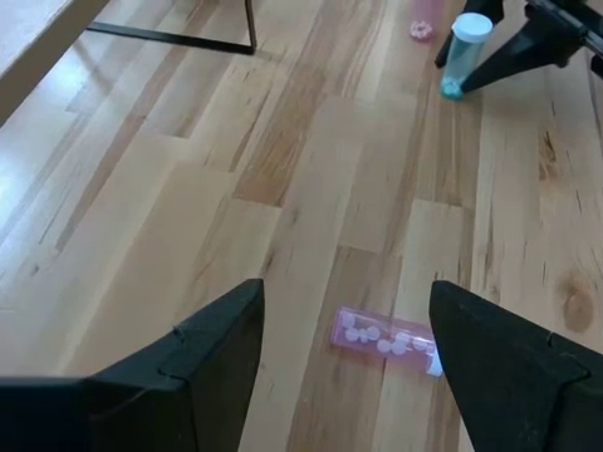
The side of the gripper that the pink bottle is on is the right.
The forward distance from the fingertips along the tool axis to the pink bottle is 11 cm.
